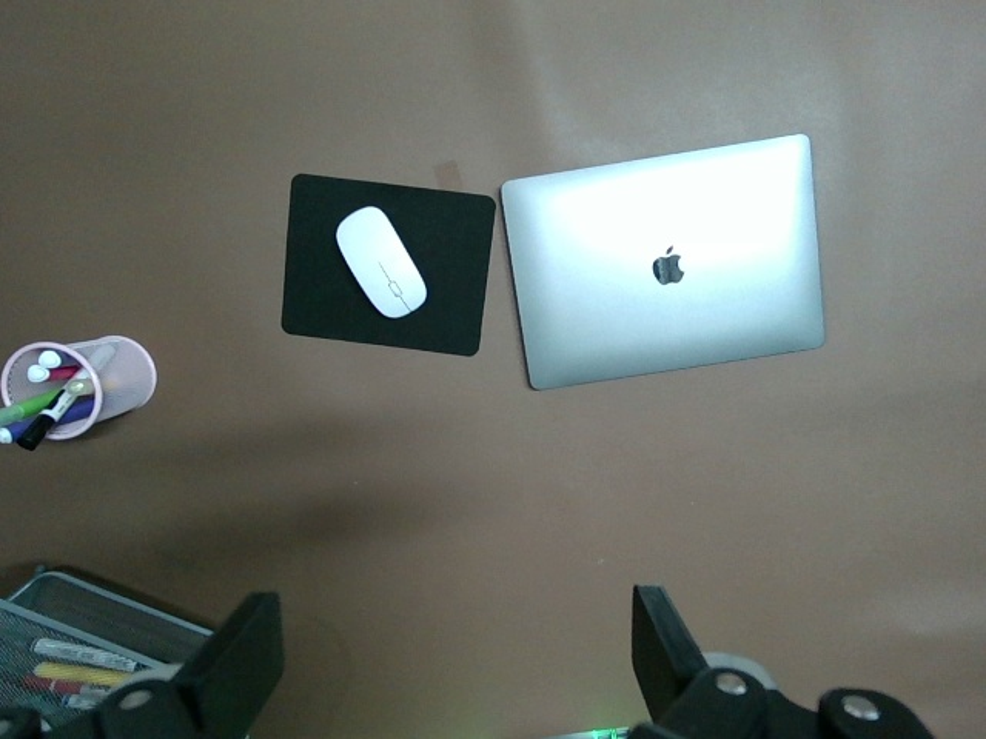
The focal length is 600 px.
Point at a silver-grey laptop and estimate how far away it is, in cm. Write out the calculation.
Position in the image: (663, 262)
Edge pixels: (515, 286), (816, 239)
Size in pixels = √((816 - 515)² + (286 - 239)²) = 305 px
Actual size ≈ 30.3 cm
Distance from the camera = focal length · actual size / size in pixels = 600 · 30.3 / 305 = 59.6 cm
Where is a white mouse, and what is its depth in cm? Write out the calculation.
Position in the image: (372, 247)
Edge pixels: (352, 213), (408, 313)
Size in pixels = √((408 - 352)² + (313 - 213)²) = 115 px
Actual size ≈ 11.4 cm
Distance from the camera = focal length · actual size / size in pixels = 600 · 11.4 / 115 = 59.5 cm
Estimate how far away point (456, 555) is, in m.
0.65
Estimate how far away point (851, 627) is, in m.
0.66
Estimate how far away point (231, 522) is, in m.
0.66
